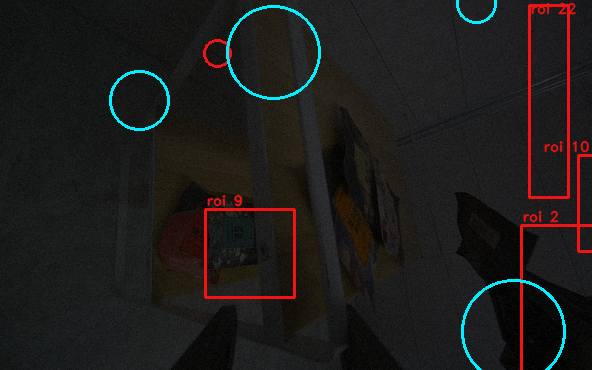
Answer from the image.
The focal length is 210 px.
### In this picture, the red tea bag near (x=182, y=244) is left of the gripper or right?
Left

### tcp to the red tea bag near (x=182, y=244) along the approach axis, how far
10.8 cm

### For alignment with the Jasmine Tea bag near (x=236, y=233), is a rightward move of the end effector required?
No

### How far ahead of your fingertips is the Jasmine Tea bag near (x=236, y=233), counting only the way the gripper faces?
14.9 cm

